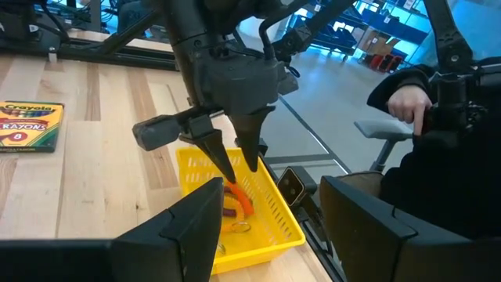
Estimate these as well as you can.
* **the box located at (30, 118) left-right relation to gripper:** left
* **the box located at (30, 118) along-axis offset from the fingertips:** 23.5 centimetres
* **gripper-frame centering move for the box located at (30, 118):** 31.4 centimetres to the left, 3.0 centimetres down
